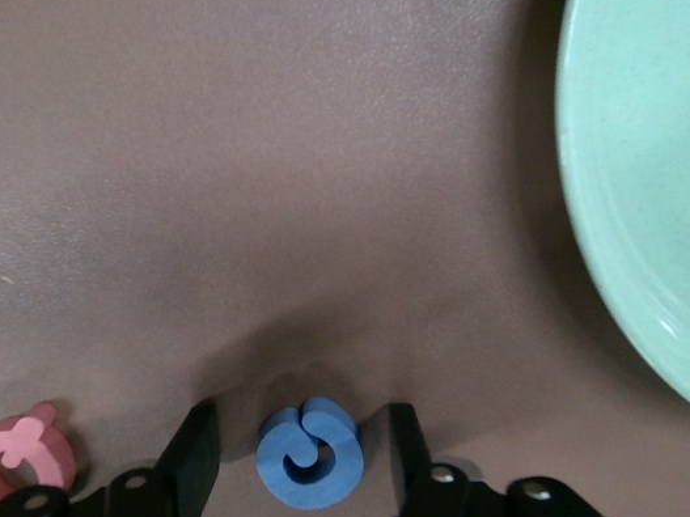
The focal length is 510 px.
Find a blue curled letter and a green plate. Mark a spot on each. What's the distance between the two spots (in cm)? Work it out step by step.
Blue curled letter: pixel (309, 483), depth ≈ 14.9 cm
Green plate: pixel (655, 62), depth ≈ 13.0 cm
Difference in the image plane ≈ 14.9 cm
Depth difference = 14.9 - 13.0 = 1.9 cm
Straight-line distance = √(difference in the image plane² + depth difference²) = √(14.9² + 1.9²) = 15.0 cm
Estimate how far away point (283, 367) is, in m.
0.149
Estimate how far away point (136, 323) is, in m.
0.146
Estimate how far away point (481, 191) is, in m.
0.139
